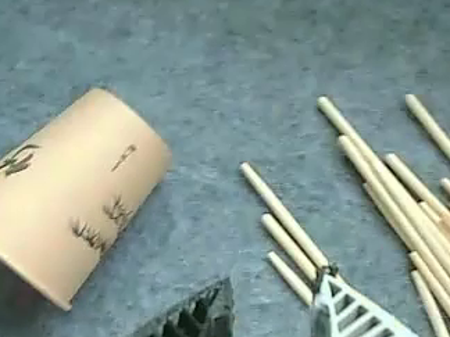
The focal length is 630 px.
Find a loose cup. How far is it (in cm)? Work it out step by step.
Position in the image: (61, 193)
Opposite edges: (0, 260), (131, 108)
Apparent size = √((131 − 0)² + (260 − 108)²) = 201 px
Actual size ≈ 8.5 cm
Distance = focal length × actual size / apparent size = 630 × 8.5 / 201 = 26.6 cm
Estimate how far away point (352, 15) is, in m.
0.352
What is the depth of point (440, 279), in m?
0.308
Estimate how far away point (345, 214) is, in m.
0.324
